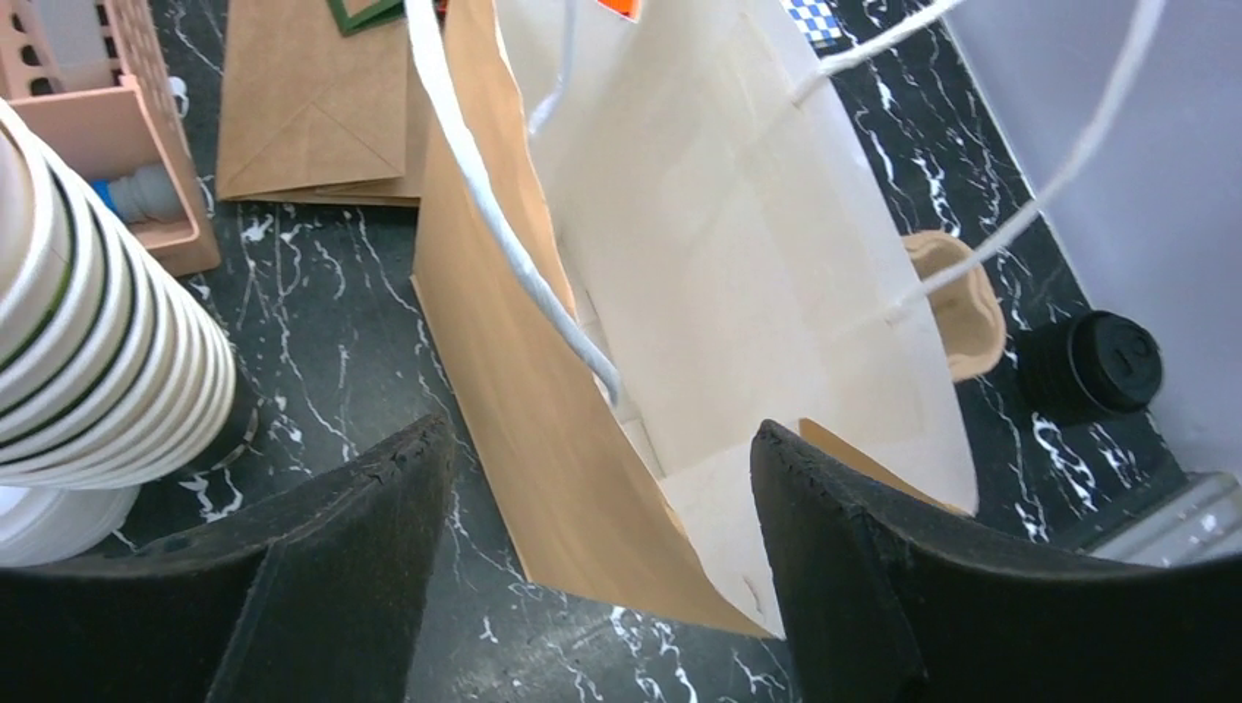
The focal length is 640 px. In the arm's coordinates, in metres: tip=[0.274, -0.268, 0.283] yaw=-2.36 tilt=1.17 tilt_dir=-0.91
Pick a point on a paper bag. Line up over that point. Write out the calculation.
Paper bag: pixel (700, 183)
Going straight down, the gripper lands at: (481, 498)
Gap right in the picture ≈ 0.062 m
Gap up in the picture ≈ 0.118 m
Picture right, in the arm's axes = (cos(yaw), sin(yaw)) = (cos(-2.36), sin(-2.36)) = (-0.710, -0.704)
Picture up, in the arm's axes = (-sin(yaw), cos(yaw)) = (0.704, -0.710)
Move = gap right × picture right + gap up × picture up = 0.062 × (-0.710, -0.704) + 0.118 × (0.704, -0.710) = (0.039, -0.127) m
New position = tip + move = (0.274, -0.268) + (0.039, -0.127) = (0.313, -0.395) m
Distance to move = √(0.039² + (-0.127)²) = 0.133 m
Lined up before the move (within 0.02 m)? 0.133 ≥ 0.02, so no
